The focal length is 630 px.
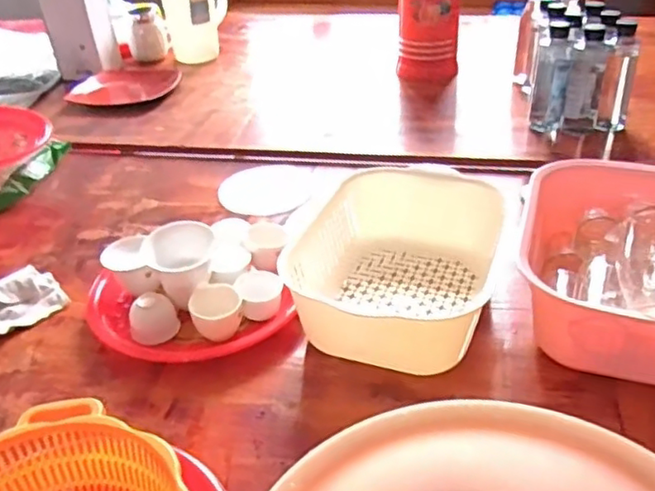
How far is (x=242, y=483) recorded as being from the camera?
1.818ft

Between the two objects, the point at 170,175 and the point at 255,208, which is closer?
the point at 255,208

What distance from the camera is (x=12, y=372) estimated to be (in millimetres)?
681

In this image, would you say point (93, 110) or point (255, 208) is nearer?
point (255, 208)

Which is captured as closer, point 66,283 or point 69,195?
point 66,283

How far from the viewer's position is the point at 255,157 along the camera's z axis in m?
1.07

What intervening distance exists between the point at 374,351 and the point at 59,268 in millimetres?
467

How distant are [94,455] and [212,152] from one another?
2.135ft

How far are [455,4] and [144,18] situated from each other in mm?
728

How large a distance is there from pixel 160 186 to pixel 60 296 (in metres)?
0.30

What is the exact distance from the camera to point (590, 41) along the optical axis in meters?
1.00

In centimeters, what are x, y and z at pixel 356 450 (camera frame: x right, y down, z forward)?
(2.1, 14.6, 44.5)

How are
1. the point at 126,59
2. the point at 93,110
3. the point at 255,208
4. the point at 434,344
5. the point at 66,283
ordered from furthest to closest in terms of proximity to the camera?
1. the point at 126,59
2. the point at 93,110
3. the point at 255,208
4. the point at 66,283
5. the point at 434,344

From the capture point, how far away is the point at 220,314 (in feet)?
2.24

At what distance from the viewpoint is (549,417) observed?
1.456 feet

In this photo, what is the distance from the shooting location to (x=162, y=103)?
51.35 inches

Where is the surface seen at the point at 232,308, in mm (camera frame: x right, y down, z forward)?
(-102, 68, 677)

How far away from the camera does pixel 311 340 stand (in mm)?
667

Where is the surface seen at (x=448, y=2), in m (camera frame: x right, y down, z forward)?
(0.240, -0.482, 1.241)

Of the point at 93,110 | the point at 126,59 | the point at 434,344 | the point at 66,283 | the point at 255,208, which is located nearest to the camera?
the point at 434,344

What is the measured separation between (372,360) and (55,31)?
3.688ft

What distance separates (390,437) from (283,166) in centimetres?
66.8

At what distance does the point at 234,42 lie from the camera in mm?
1596
